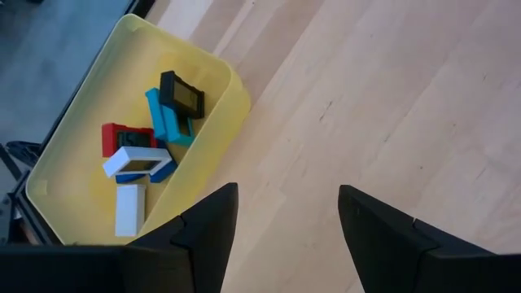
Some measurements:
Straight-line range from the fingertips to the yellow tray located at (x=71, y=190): 37.9 centimeters.
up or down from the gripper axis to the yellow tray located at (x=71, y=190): Down.
